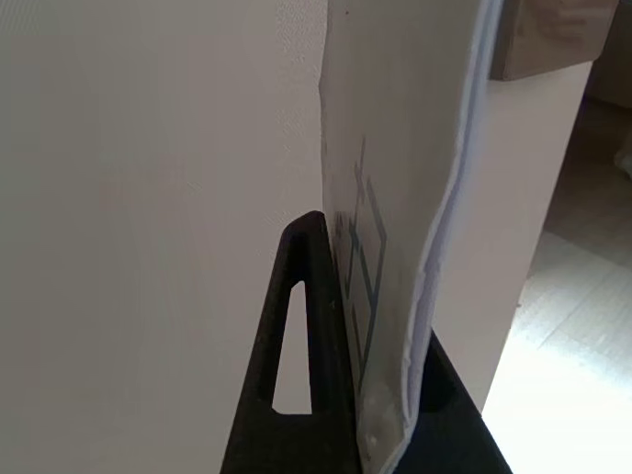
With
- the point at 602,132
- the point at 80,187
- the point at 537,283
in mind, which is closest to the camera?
the point at 80,187

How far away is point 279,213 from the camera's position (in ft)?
0.952

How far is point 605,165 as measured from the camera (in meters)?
1.902

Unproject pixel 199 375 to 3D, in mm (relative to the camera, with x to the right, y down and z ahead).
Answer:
(-64, 75, 319)

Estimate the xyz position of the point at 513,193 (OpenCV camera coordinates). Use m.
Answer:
(0.130, -0.028, 0.410)

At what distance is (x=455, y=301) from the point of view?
44.7cm

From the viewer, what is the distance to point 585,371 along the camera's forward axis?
1278 millimetres

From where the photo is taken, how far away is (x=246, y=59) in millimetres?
237

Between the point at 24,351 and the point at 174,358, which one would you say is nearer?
the point at 24,351

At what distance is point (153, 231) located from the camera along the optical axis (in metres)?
0.254

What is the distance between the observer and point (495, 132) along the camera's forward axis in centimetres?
35.9

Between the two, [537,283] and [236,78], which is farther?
[537,283]

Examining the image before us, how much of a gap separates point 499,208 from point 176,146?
0.811 ft

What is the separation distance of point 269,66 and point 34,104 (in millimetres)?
92

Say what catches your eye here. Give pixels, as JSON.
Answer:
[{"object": "sign", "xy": [394, 194]}]

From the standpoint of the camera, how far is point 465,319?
1.546 ft

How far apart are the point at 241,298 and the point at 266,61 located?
0.398ft

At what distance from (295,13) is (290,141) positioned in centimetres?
5.5
